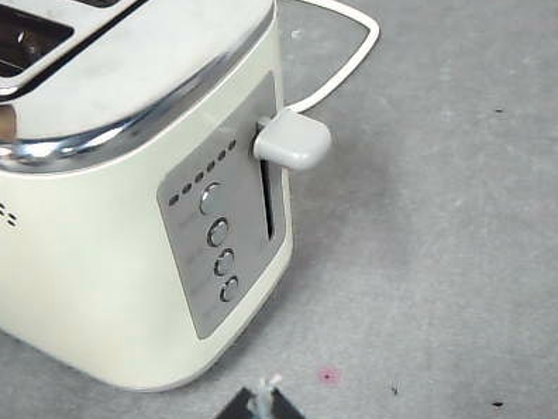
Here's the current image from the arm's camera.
What sign is the toaster's horizontal offset from centre if rightward counts as positive, positive or negative?
Negative.
With x increasing rightward, is the step dx from the image centre to the toaster positive?
No.
Once the picture is rotated 180 degrees, which would have the larger top-origin y pixel value, the toaster or the button at 217,233?
The toaster.
If the image were displayed upside down on a monitor, which of the toaster or the button at 217,233 would a viewer see further down the screen?
The toaster.
